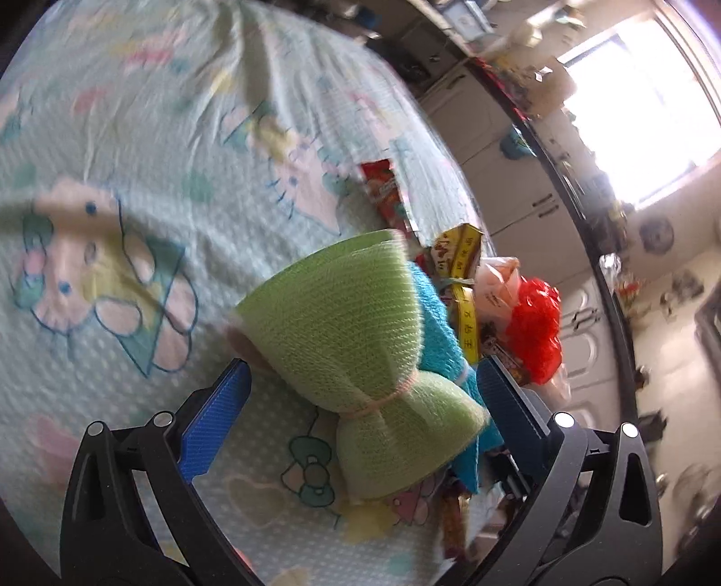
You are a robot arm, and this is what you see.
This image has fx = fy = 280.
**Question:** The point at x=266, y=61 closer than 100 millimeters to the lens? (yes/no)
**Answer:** No

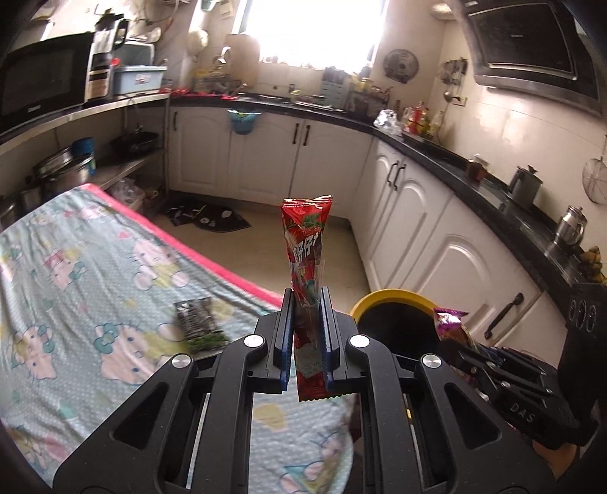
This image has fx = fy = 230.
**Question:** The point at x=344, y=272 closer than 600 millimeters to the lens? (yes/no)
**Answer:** No

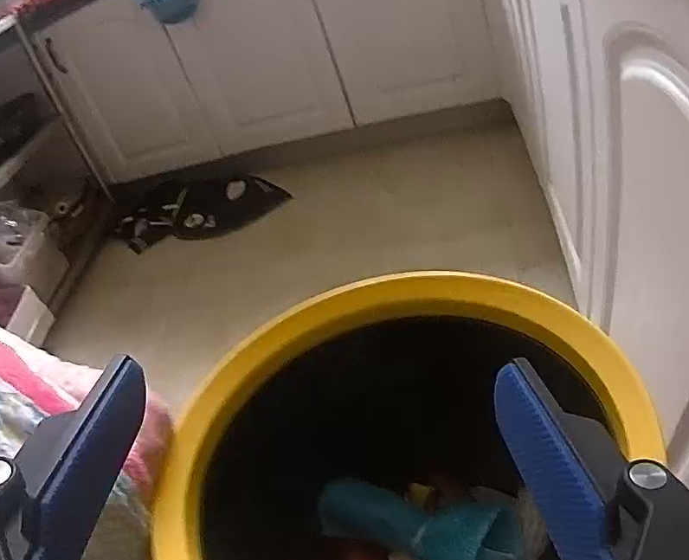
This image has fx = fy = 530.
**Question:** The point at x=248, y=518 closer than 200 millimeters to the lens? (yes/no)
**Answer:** No

